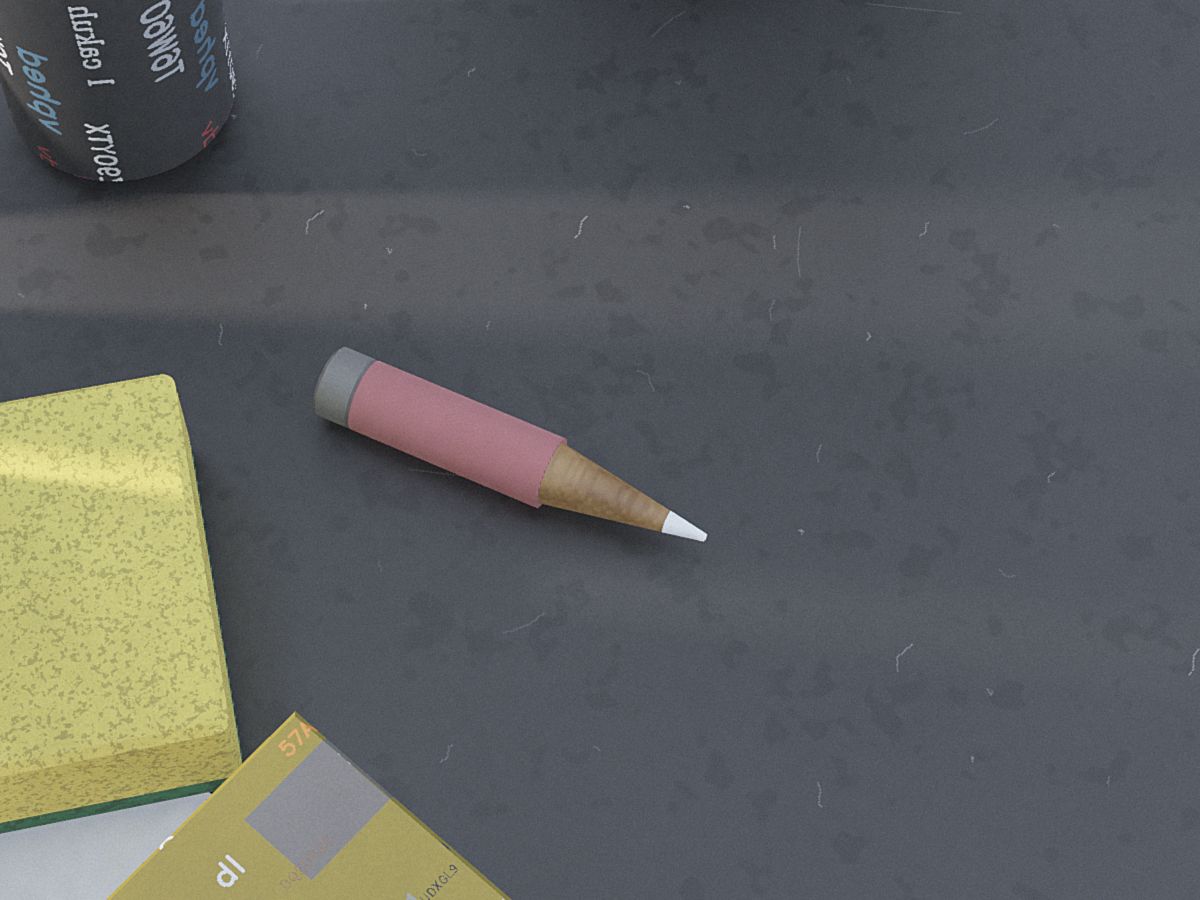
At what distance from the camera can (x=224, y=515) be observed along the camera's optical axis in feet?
1.916

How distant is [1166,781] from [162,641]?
237mm

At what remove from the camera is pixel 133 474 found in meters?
0.546

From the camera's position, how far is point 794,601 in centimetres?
57.8

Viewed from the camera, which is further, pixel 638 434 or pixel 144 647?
pixel 638 434

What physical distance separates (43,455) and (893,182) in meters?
0.238

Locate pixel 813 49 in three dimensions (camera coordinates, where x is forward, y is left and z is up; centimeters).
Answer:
(65.6, -5.9, 11.1)

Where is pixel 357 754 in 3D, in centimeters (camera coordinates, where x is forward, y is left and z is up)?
(55.6, 5.7, -7.2)

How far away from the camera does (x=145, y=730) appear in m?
0.517

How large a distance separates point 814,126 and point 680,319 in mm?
72

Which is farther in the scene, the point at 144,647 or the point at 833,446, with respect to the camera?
the point at 833,446

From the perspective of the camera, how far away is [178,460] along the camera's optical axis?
21.58 inches

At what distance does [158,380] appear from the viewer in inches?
21.96

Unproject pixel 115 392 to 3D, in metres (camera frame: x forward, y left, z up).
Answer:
(0.556, 0.114, 0.014)

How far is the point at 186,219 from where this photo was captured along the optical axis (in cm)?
62.4

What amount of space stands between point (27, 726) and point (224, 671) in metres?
0.048

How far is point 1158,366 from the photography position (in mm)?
612

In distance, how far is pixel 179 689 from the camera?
52.2 cm

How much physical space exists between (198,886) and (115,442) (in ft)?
0.655

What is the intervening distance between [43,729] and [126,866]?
1.75 inches
